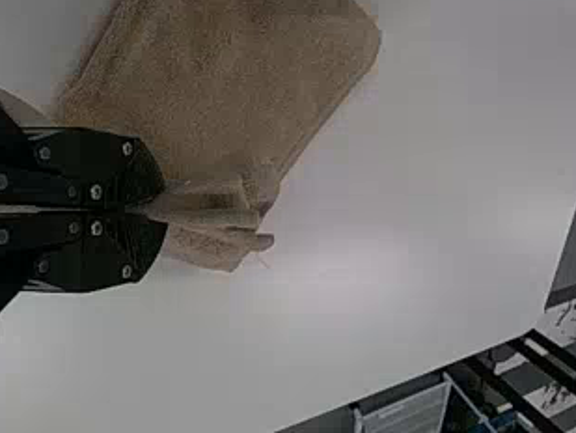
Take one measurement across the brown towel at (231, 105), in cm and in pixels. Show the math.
Physical size ≈ 16.8 cm
Endpoints: (103, 32), (302, 146)
Size in pixels = √((302 − 103)² + (146 − 32)²) = 229 px
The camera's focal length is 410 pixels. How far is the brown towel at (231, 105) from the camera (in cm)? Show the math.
Depth = focal length × physical size / size in pixels = 410 × 16.8 / 229 = 30.1 cm
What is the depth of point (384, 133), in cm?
39.1
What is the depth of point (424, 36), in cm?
36.8
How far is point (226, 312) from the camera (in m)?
0.392
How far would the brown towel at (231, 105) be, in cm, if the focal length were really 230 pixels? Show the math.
Depth = focal length × physical size / size in pixels = 230 × 16.8 / 229 = 16.9 cm
